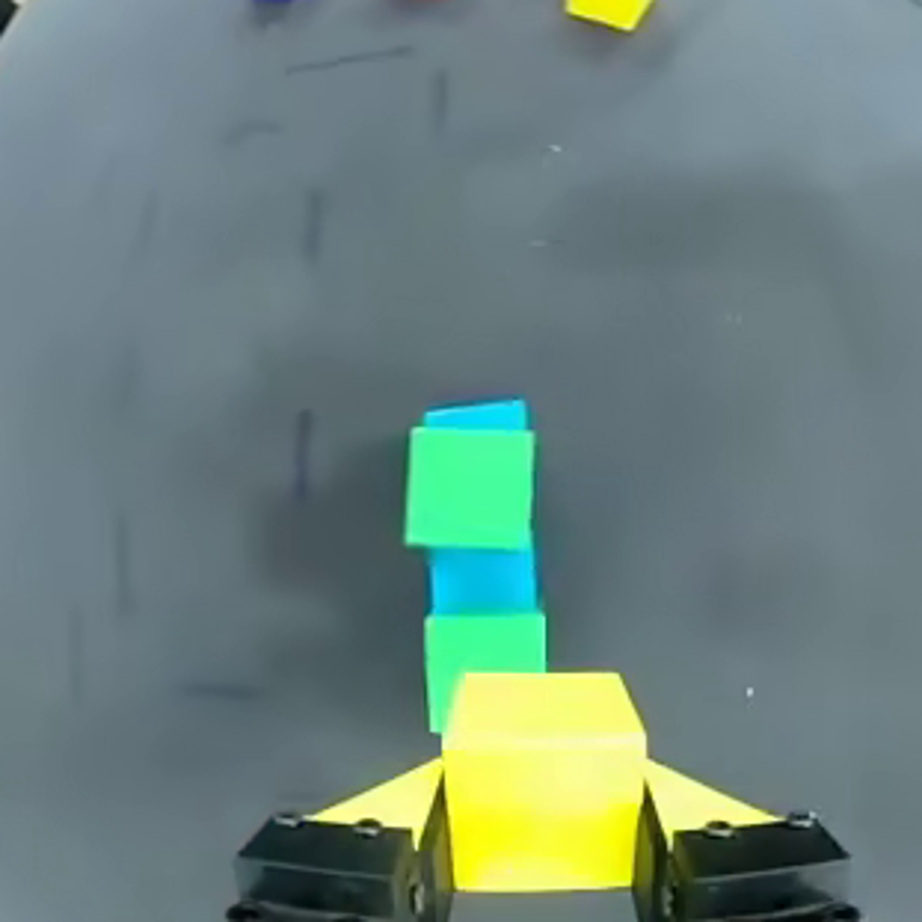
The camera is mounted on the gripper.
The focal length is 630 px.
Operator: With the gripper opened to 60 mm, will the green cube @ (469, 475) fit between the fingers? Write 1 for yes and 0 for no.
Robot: 1
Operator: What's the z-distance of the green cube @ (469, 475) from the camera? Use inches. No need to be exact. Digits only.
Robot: 6
